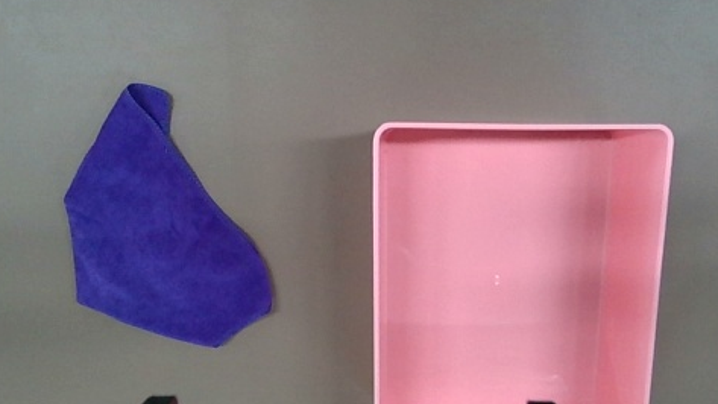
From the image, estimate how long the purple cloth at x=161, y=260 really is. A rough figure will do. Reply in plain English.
It measures roughly 225 millimetres.
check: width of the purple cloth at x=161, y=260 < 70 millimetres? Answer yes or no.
No.
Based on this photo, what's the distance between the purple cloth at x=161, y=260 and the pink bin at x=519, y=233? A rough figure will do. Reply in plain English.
They're about 352 millimetres apart.
